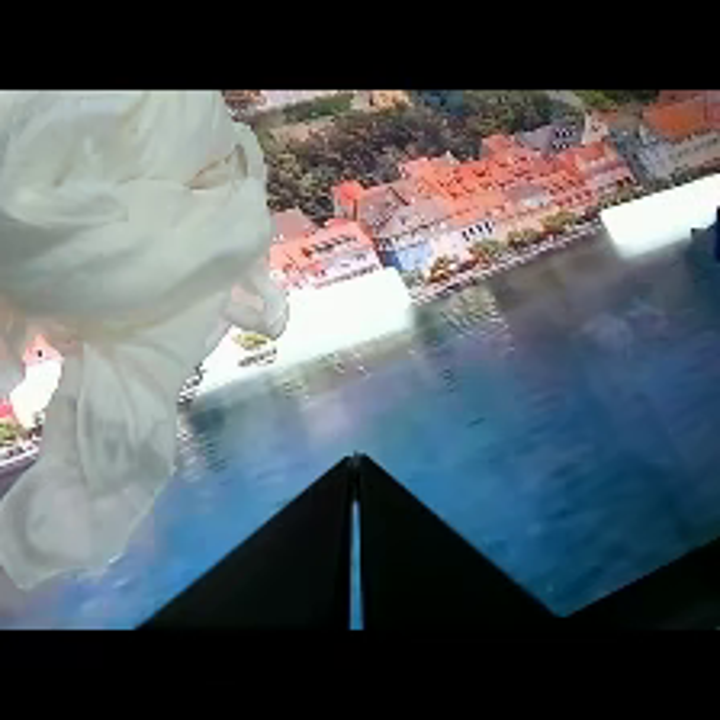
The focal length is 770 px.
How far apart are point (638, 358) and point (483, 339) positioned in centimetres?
14.5

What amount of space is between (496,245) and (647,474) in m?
0.233

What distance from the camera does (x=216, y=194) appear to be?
603 millimetres

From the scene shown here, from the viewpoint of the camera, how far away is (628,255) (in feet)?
2.332

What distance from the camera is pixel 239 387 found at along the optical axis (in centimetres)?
59.0

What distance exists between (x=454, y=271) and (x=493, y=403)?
0.120 meters

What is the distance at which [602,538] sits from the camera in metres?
0.619

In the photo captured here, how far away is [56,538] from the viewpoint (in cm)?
52.8

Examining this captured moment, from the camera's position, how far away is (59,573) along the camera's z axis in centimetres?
52.1

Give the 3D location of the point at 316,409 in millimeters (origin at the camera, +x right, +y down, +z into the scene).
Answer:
(-15, 29, 596)

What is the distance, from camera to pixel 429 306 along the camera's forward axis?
64.8 centimetres

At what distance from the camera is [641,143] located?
30.10 inches

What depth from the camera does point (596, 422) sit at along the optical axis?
65.0 centimetres

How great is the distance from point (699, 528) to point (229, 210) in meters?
0.462

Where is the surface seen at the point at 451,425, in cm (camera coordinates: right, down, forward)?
(9.2, 4.3, 61.7)

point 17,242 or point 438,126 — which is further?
point 438,126

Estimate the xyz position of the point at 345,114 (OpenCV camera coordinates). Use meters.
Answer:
(0.009, -0.234, 0.698)

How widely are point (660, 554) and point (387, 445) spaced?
0.243 m

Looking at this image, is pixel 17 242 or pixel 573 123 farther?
pixel 573 123

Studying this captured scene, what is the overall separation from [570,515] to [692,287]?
0.852 ft
